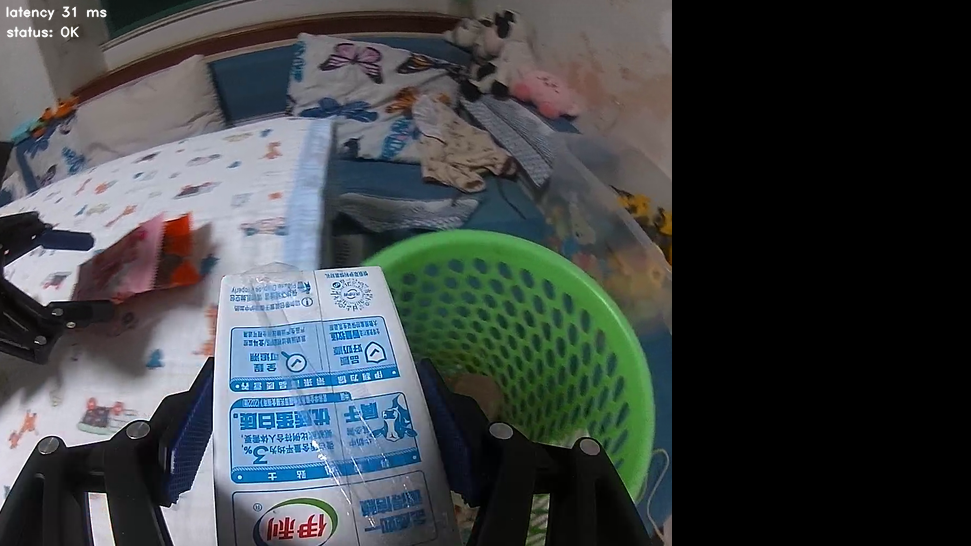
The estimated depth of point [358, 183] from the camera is 35 inches.
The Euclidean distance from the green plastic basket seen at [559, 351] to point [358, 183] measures 29 inches.
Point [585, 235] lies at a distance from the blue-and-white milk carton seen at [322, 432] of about 26 inches.
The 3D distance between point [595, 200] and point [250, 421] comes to 25 inches.
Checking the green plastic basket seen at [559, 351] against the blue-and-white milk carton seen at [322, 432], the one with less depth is the blue-and-white milk carton.
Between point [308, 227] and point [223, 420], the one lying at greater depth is point [308, 227].
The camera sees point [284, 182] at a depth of 14 inches.
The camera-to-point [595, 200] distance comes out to 18 inches.
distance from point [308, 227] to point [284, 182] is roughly 4 inches
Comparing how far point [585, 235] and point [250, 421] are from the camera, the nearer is point [250, 421].
